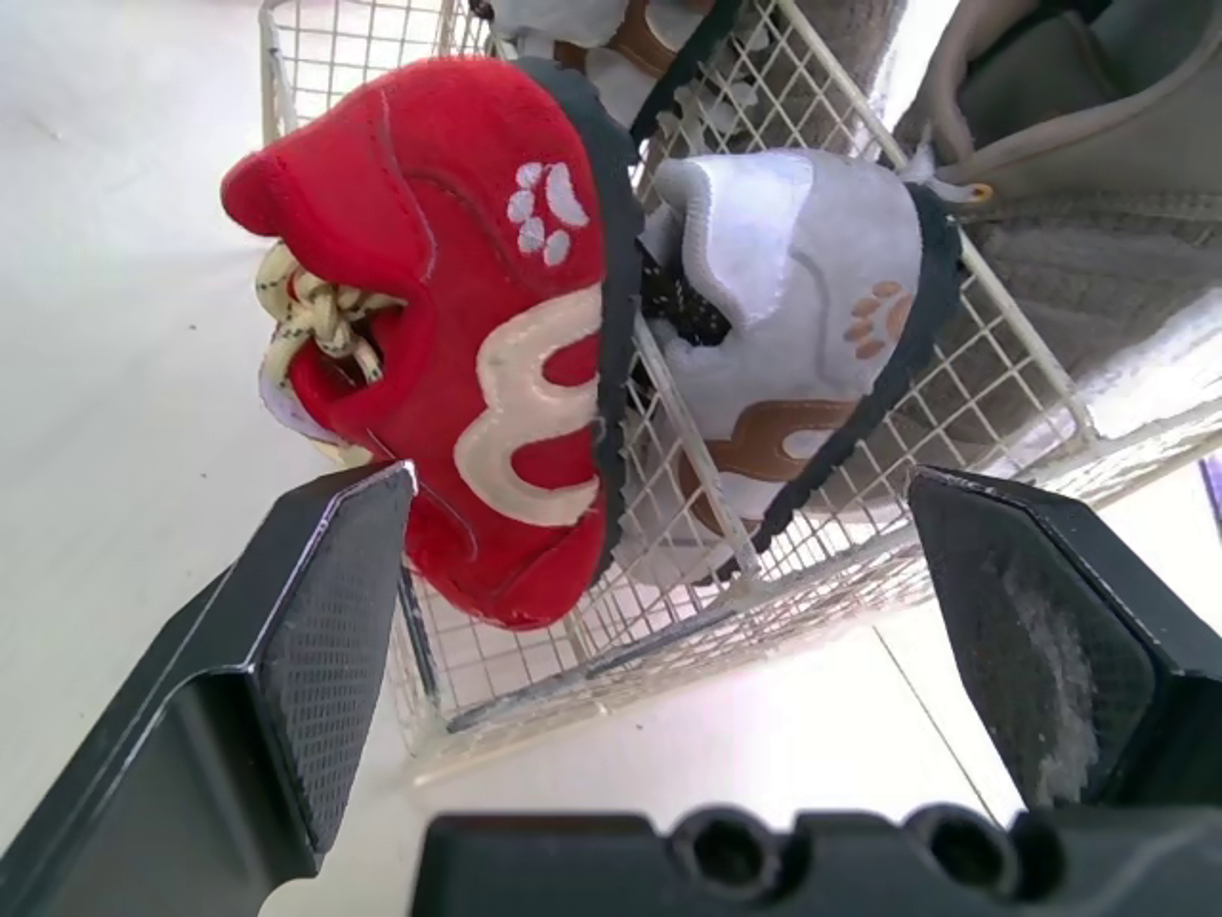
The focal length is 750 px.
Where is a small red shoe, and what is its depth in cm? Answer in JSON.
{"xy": [447, 287], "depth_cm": 13.5}
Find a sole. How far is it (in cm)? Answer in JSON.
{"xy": [608, 144], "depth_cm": 13.7}
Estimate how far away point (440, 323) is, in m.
0.14
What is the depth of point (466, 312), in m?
0.14
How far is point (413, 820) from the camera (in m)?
0.24
